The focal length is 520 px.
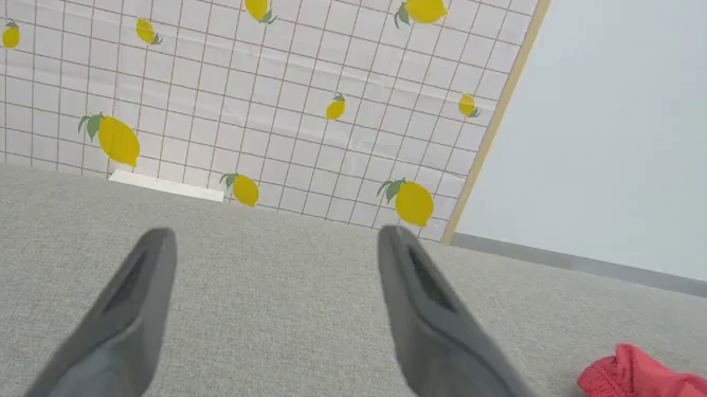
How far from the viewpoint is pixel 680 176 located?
1356 millimetres

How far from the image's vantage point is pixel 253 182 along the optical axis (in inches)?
40.45

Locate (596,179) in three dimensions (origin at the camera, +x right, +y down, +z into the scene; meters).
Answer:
(0.552, -0.045, 1.330)

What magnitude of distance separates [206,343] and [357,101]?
29.22 inches

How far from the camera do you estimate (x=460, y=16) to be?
95.4 centimetres

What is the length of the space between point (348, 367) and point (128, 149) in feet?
2.616

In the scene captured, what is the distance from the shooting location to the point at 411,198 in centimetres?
108.8

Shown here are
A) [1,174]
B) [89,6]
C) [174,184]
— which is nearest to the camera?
[1,174]

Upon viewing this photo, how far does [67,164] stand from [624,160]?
48.25 inches

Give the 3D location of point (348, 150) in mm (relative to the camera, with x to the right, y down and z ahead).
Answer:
(-13, -93, 1027)

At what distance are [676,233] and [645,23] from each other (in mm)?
543

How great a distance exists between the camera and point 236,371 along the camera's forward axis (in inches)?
11.48

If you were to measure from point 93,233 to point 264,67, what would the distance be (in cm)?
62.2

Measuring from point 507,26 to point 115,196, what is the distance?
2.533 feet

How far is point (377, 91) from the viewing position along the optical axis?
986 mm

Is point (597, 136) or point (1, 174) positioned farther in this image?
point (597, 136)

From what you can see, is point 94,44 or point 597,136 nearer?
point 94,44

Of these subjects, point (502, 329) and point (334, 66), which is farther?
point (334, 66)

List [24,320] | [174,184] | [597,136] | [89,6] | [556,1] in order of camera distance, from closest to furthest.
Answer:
[24,320] < [89,6] < [174,184] < [556,1] < [597,136]

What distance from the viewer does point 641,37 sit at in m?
1.199

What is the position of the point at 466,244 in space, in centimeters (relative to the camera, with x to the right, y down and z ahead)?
(27.0, 11.1, 136.3)

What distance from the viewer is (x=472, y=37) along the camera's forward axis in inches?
38.30

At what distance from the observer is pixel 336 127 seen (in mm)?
1004
